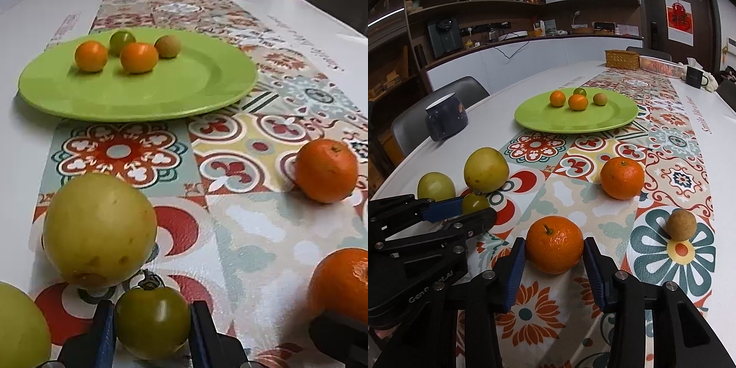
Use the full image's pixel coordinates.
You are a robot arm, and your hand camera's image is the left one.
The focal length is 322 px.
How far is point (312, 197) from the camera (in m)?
0.17
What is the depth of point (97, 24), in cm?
42.7
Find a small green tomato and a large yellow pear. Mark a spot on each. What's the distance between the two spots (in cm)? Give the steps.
Small green tomato: pixel (153, 329), depth ≈ 10.8 cm
Large yellow pear: pixel (99, 230), depth ≈ 11.7 cm
Difference across the image ≈ 4.0 cm
Depth difference = 11.7 - 10.8 = 0.9 cm
Straight-line distance = sqrt(difference across the image^2 + depth difference^2) = sqrt(4.0^2 + 0.9^2) = 4.1 cm
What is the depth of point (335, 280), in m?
0.11
